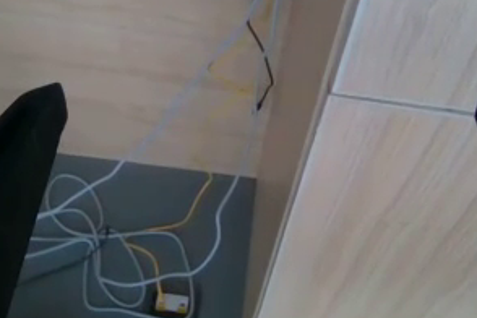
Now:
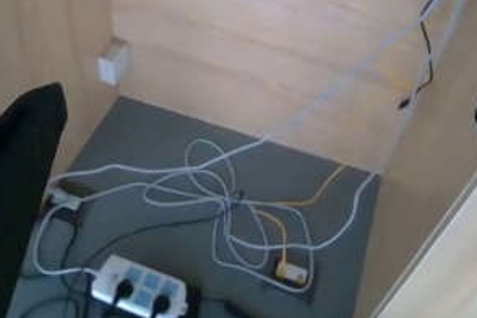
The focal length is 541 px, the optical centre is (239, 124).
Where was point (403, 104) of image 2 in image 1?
[258, 105]
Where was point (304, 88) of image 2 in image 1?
[155, 106]
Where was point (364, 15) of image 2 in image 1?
[194, 25]
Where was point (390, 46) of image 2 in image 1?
[229, 52]
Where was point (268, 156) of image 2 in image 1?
[135, 179]
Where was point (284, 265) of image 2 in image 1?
[163, 297]
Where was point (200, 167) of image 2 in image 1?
[62, 206]
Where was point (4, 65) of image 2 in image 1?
out of view
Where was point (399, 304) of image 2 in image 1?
out of view
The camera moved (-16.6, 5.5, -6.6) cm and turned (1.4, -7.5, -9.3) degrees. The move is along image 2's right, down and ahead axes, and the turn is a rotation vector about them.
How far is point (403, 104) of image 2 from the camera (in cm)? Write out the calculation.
Match in image 1: (258, 105)
Lens distortion: small
Without the rotation = (258, 105) rotated by (-1.4, 7.5, 9.3) degrees = (331, 127)
Parallax in x = 331 - 403 = -72 px
Pixels from centre = 331 - 239 = 92 px
Depth = (focal length * move right - pixels from centre * move ahead) / parallax = (541 * (-16.6) - 92 * (-6.6)) / (-72) = (-8980.6 - (-607.2)) / (-72) = -8373.4 / (-72) = 116.3 cm
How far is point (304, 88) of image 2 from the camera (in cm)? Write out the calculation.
Match in image 1: (155, 106)
Lens distortion: small
Without the rotation = (155, 106) rotated by (-1.4, 7.5, 9.3) degrees = (229, 112)
Parallax in x = 229 - 304 = -75 px
Pixels from centre = 229 - 239 = -10 px
Depth = (focal length * move right - pixels from centre * move ahead) / parallax = (541 * (-16.6) - (-10) * (-6.6)) / (-75) = (-8980.6 - 66) / (-75) = -9046.6 / (-75) = 120.6 cm
